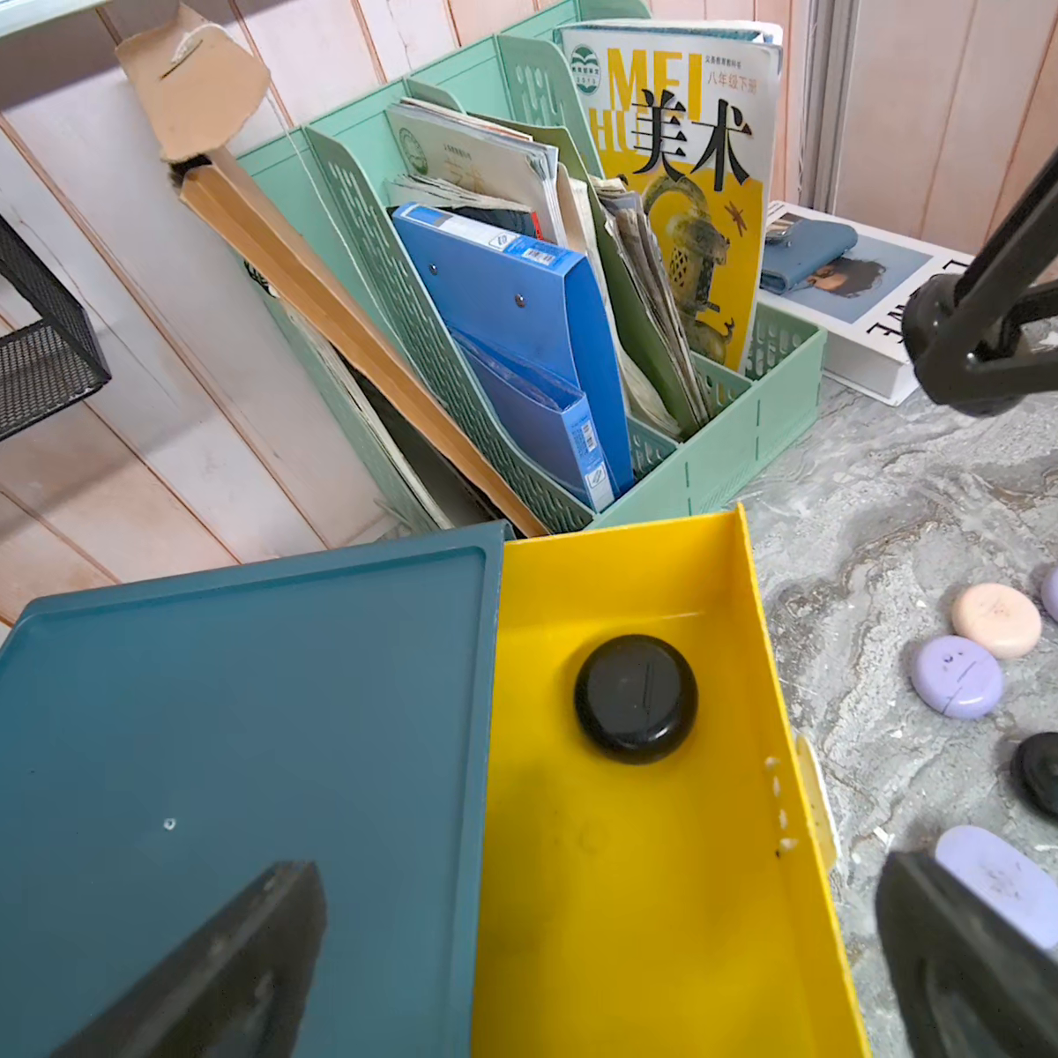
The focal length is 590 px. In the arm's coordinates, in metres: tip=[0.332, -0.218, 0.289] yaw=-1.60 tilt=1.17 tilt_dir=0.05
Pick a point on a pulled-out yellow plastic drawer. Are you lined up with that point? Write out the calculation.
Pulled-out yellow plastic drawer: pixel (657, 920)
Where the gripper would land, going straight down: (672, 968)
Offset right in the image ≈ -0.003 m
Offset up in the image ≈ 0.012 m
Image right, in the arm's axes = (cos(yaw), sin(yaw)) = (cos(-1.60), sin(-1.60)) = (-0.029, -1.000)
Image up, in the arm's axes = (-sin(yaw), cos(yaw)) = (1.000, -0.029)
Move = offset right · image right + offset up · image up = -0.003 · (-0.029, -1.000) + 0.012 · (1.000, -0.029) = (0.012, 0.003) m
Goal = tip + move = (0.332, -0.218) + (0.012, 0.003) = (0.344, -0.215) m
Distance to move = √(0.012² + 0.003²) = 0.012 m
Lined up (within 0.02 m)? 0.012 < 0.02, so yes
